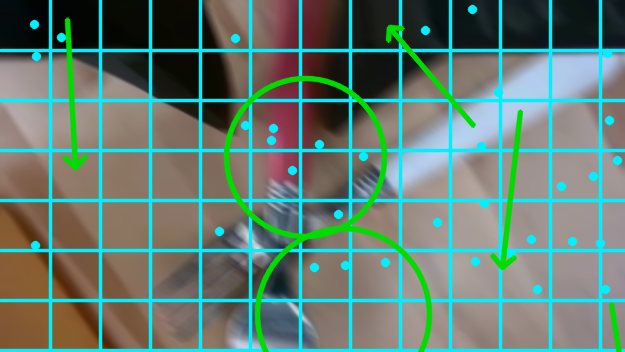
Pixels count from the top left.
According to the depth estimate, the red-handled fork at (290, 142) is 9.5cm from the camera.
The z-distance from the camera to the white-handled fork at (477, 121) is 10.1cm.
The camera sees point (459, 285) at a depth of 11.4cm.
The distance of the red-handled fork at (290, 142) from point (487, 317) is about 9.7cm.
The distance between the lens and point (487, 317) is 11.5cm.
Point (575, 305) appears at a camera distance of 11.3cm.
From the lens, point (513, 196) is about 11.0cm away.
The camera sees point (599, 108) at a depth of 10.5cm.
